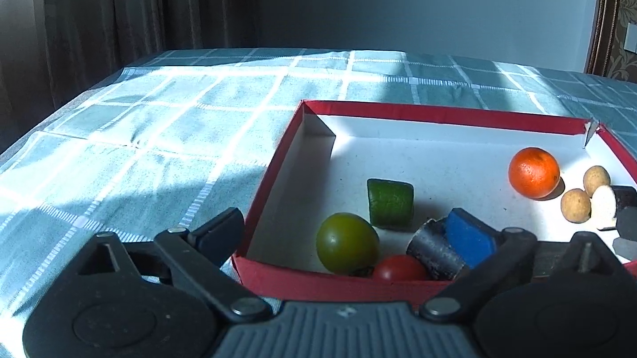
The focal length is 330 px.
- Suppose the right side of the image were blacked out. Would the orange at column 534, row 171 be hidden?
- Yes.
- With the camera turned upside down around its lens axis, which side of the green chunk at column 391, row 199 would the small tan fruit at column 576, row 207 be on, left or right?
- Left.
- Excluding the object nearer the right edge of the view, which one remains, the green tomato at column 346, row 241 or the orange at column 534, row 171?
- The green tomato.
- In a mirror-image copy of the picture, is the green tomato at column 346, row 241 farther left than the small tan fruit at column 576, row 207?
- No.
